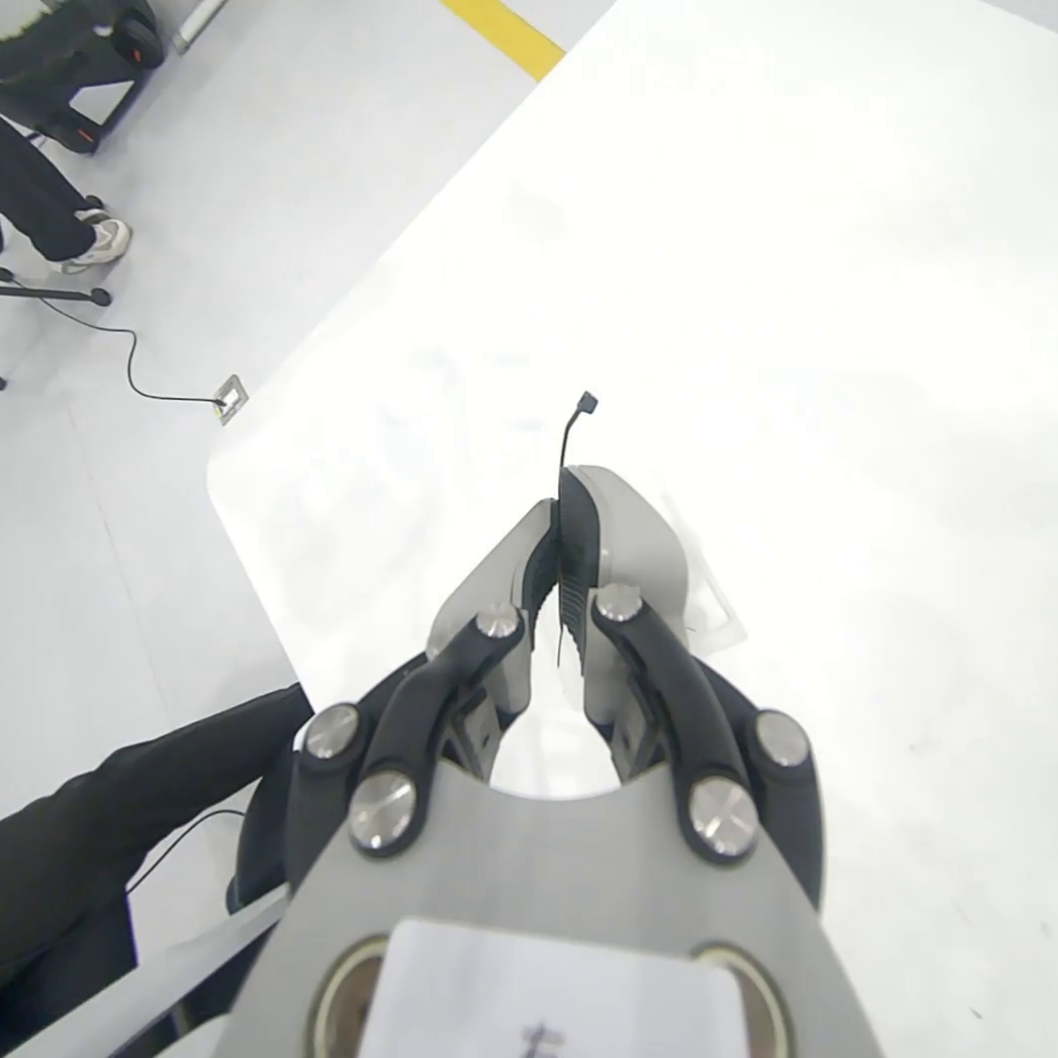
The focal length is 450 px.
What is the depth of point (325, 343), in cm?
36.6
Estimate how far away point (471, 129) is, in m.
1.234
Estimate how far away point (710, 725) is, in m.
0.067
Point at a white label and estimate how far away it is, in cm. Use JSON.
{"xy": [458, 990], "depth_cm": 4.4}
